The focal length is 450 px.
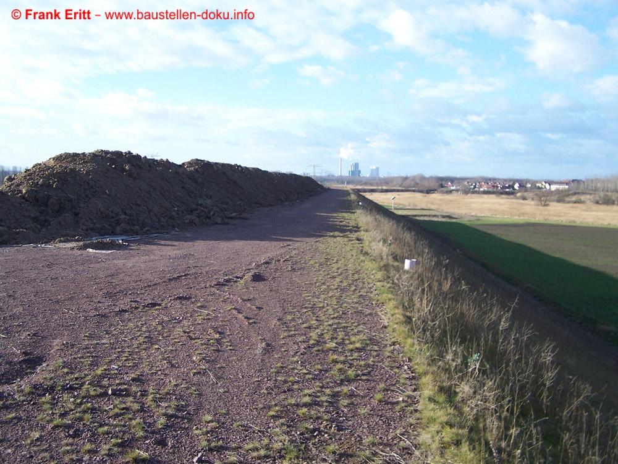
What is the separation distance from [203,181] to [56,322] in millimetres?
20757

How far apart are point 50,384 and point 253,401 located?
1868 millimetres

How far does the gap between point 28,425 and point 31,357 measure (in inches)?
52.4

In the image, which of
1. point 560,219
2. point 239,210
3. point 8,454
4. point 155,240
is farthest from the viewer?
point 560,219

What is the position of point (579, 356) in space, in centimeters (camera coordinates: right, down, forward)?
(681, 313, 1128)

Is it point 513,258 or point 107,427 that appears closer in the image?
point 107,427

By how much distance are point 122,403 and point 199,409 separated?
0.68m

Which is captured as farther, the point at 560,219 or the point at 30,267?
the point at 560,219

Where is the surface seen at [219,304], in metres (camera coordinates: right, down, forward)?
(-1.43, 1.16, 7.18)

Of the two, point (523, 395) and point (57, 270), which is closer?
point (523, 395)

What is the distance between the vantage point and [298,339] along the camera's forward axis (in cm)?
588

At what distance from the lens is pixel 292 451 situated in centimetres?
353

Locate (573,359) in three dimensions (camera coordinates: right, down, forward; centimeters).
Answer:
(600, 288, 1017)

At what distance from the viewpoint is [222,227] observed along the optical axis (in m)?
17.3

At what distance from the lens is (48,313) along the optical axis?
600cm

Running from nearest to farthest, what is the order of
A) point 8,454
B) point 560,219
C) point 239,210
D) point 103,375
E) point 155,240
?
1. point 8,454
2. point 103,375
3. point 155,240
4. point 239,210
5. point 560,219

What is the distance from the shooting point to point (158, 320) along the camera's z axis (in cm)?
620

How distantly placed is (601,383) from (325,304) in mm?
5951

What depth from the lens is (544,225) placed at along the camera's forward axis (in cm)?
5744

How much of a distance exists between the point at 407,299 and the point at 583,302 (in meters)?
16.3

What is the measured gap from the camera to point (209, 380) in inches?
180

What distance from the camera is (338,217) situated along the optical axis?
82.5ft

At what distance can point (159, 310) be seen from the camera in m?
6.64
